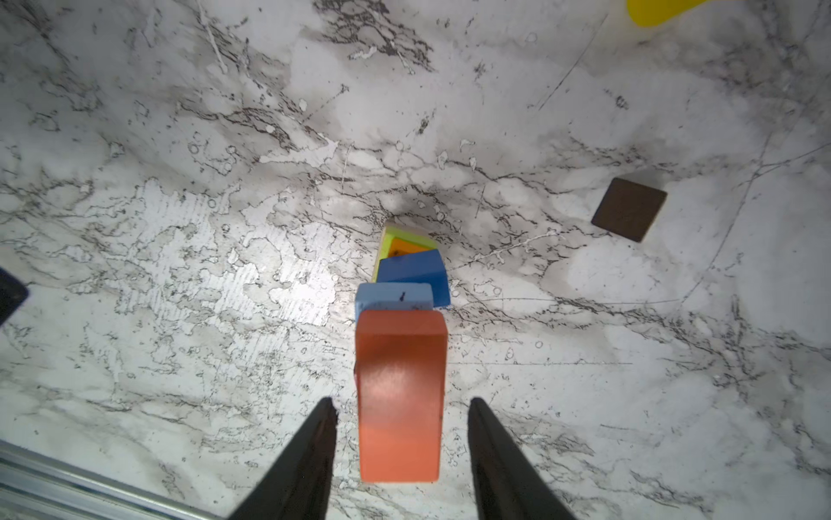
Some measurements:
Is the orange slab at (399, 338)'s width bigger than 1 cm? Yes
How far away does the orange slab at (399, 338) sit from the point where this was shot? 9 cm
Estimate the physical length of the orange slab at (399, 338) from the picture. 6 cm
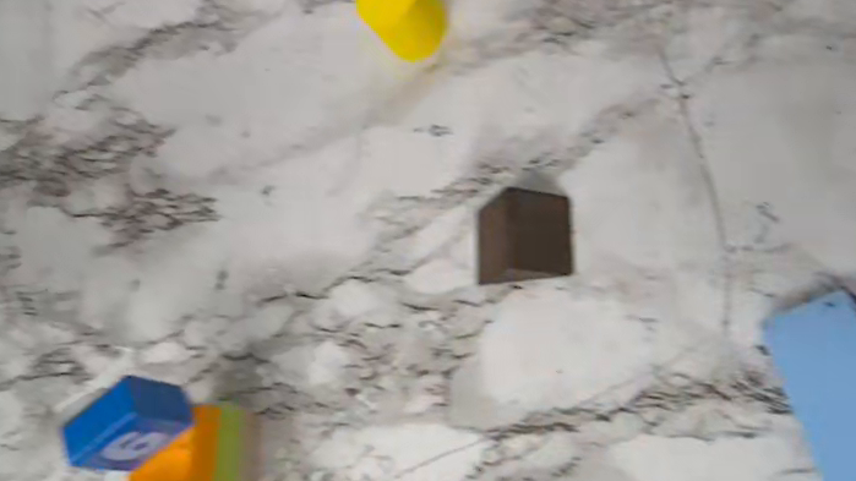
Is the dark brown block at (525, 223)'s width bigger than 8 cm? No
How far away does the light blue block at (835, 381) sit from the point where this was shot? 25 cm
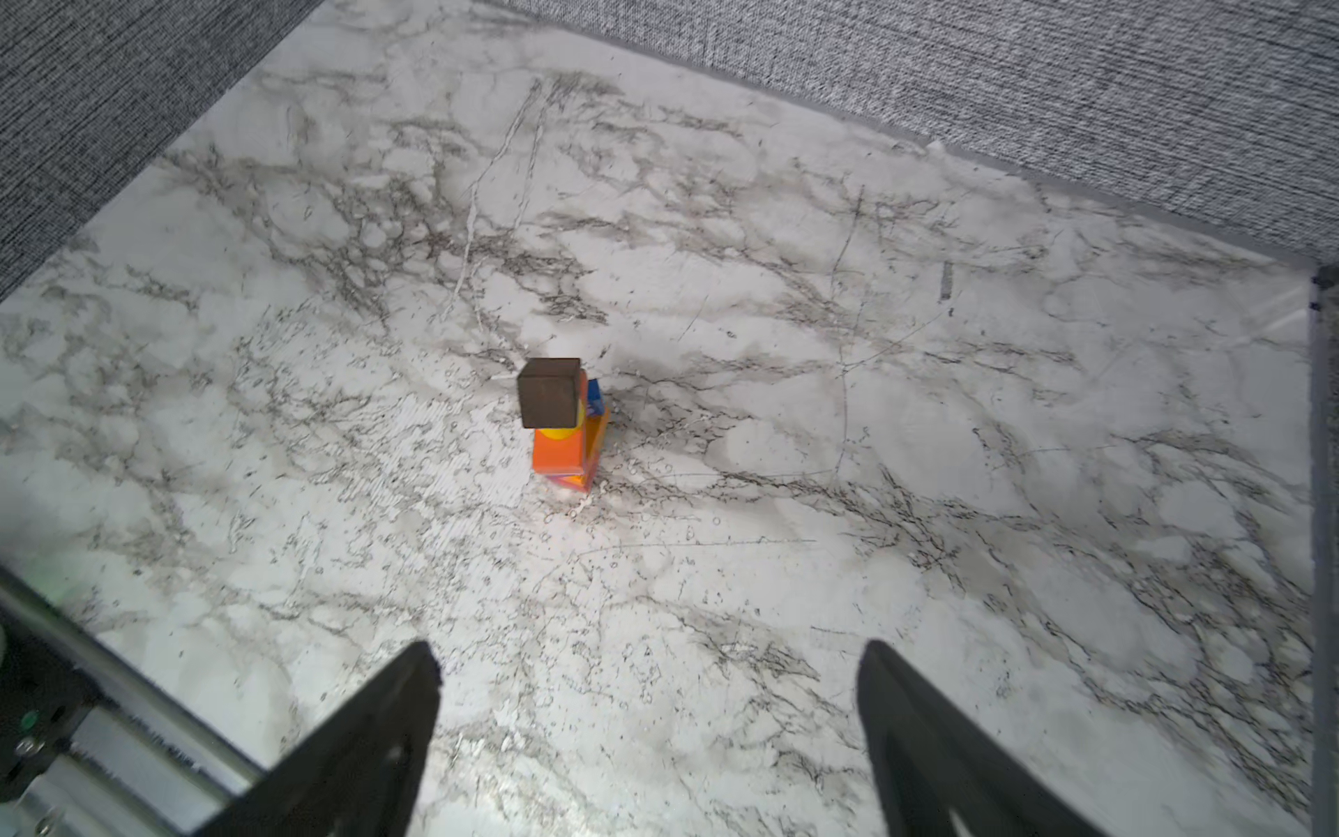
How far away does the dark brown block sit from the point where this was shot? 25 cm
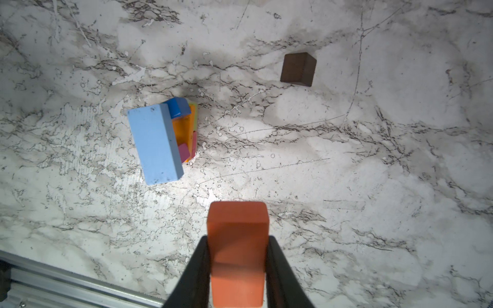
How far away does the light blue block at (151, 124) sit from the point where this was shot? 14 cm
